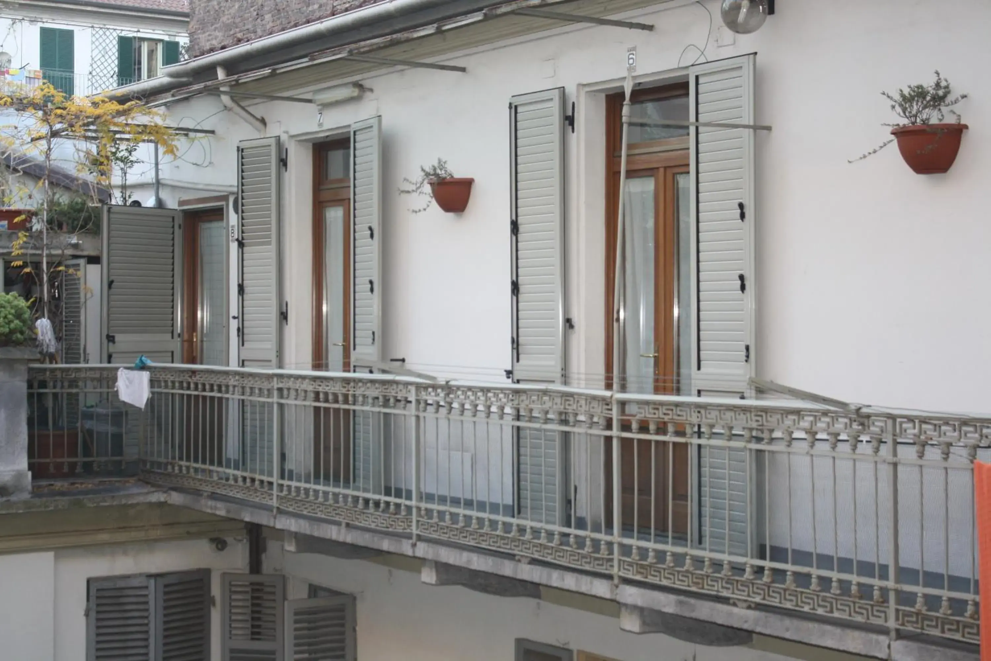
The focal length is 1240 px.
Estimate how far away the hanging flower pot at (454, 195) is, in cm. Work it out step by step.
Endpoints: (429, 184), (472, 184)
Actual span ≈ 35.7 cm
Span in pixels = 472 - 429 = 43 px
Distance = focal length × actual span / span in pixels = 1240 × 35.7 / 43 = 1029.5 cm
